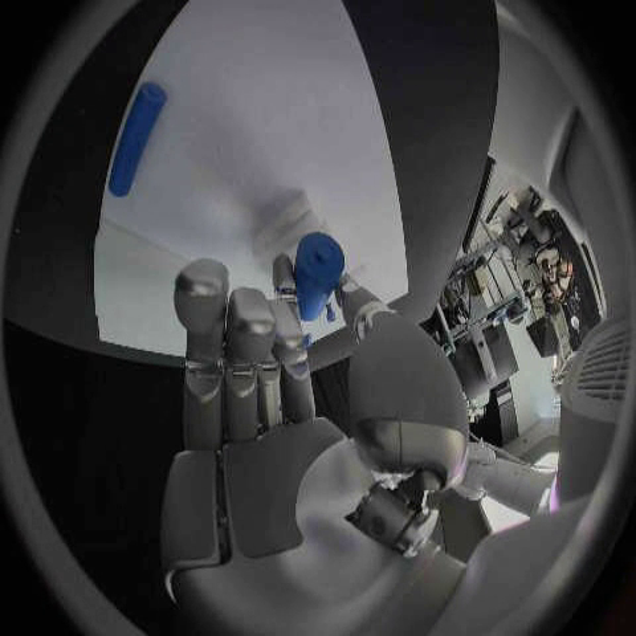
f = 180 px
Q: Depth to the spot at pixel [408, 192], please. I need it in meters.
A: That's 0.133m.
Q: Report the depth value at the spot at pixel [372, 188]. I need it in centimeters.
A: 12.3cm, roughly.
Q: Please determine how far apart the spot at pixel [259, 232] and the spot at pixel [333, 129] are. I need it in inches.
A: ~3.2in
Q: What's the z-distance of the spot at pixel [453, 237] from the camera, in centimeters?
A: It's 20.5cm away.
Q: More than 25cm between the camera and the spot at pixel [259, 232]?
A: no
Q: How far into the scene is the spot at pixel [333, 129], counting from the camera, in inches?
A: Close to 3.2in.
